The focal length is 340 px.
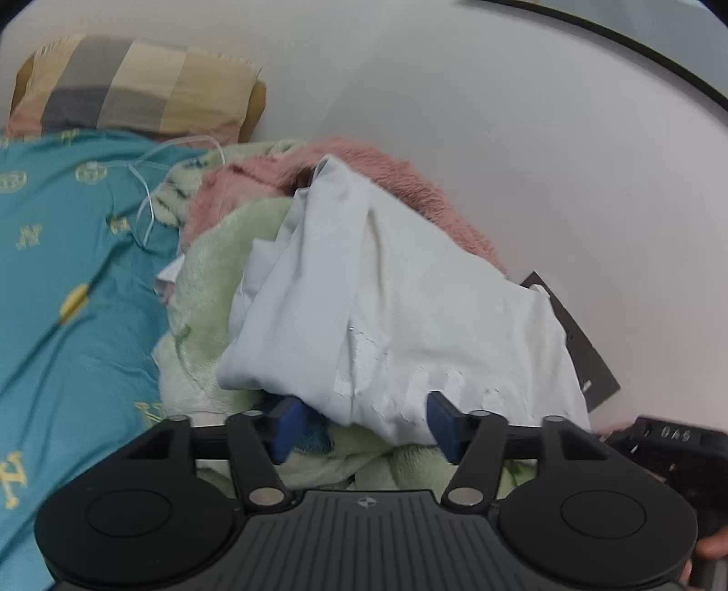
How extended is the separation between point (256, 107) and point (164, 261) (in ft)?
2.140

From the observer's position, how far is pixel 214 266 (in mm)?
271

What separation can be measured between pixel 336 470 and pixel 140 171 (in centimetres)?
67.7

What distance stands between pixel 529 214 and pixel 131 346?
660 millimetres

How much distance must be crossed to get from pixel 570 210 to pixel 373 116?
69.4 centimetres

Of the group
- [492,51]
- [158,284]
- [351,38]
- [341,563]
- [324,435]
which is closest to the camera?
[341,563]

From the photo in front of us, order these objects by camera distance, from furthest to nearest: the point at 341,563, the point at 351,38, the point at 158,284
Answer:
the point at 351,38
the point at 158,284
the point at 341,563

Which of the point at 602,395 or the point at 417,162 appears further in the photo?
the point at 417,162

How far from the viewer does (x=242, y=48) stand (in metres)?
0.764

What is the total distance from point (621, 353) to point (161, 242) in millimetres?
757

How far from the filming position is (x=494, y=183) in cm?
61.3

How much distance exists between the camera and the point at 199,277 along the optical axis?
10.89 inches

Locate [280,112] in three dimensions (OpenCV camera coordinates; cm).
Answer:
(-30.1, -71.5, 100.5)

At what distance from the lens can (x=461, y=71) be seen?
0.657 meters

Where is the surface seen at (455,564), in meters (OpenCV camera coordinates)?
(0.014, 0.039, 0.042)

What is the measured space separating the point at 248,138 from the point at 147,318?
0.706 m

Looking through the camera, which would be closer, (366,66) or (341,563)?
(341,563)

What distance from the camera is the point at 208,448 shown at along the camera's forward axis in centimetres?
8.4

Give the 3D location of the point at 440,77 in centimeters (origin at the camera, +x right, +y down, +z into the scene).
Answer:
(19.1, -62.1, 70.9)

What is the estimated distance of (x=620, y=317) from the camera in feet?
1.387

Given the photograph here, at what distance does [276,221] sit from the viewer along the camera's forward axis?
0.888 ft

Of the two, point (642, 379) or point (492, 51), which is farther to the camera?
point (492, 51)

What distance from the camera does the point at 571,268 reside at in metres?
0.493
